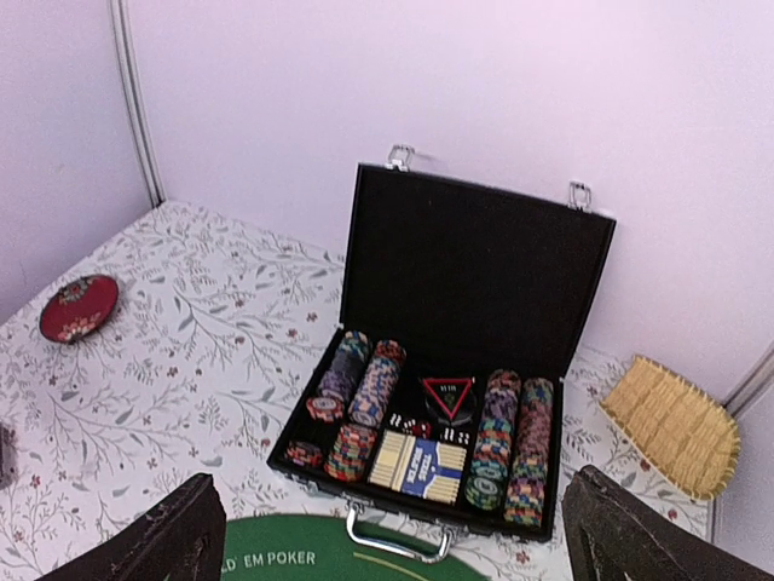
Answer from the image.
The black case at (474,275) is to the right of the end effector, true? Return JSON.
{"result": true}
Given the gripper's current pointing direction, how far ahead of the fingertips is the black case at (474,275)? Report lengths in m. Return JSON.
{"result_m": 0.36}
